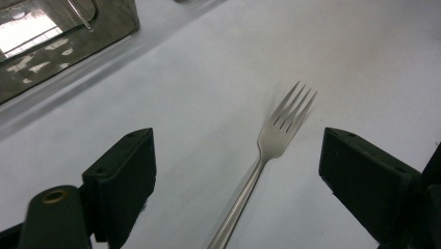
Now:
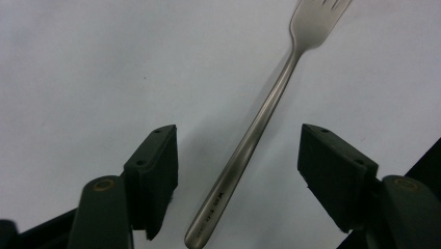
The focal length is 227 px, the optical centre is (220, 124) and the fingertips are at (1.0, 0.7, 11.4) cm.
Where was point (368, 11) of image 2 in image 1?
[312, 135]
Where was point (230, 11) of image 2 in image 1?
[215, 129]
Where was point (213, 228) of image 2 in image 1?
out of view
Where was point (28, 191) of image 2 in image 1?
out of view
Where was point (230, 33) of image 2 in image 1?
[214, 143]
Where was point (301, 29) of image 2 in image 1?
[266, 144]
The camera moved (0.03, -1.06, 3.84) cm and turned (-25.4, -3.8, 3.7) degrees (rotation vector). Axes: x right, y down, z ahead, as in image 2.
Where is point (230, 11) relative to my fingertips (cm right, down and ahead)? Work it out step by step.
Match in image 1: (215, 129)
Lens distortion: small, but the shift is too small to rely on once the turn is undone
Estimated depth ≈ 12.7 cm
Right of the camera = (x − centre x) × depth / focal length = (230 − 220) × 12.7 / 227 = 0.6 cm
Down from the camera = (y − centre y) × depth / focal length = (11 − 124) × 12.7 / 227 = -6.3 cm
From the fingertips = (right, down, depth) − fingertips = (0.6, -6.3, 12.7) − (1.0, 0.7, 11.4) = (-0.4, -7.0, 1.3) cm
Would closing now pinch that exact spot? no
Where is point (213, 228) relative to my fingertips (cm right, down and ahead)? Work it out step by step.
Match in image 1: out of view, so can't triangulate
Estimated depth ≈ 13.2 cm
Right of the camera = (x − centre x) × depth / focal length = (213 − 220) × 13.2 / 227 = -0.4 cm
Down from the camera = (y − centre y) × depth / focal length = (228 − 124) × 13.2 / 227 = 6.0 cm
From the fingertips = (right, down, depth) − fingertips = (-0.4, 6.0, 13.2) − (1.0, 0.7, 11.4) = (-1.4, 5.3, 1.8) cm
Would closing now pinch that exact spot? no
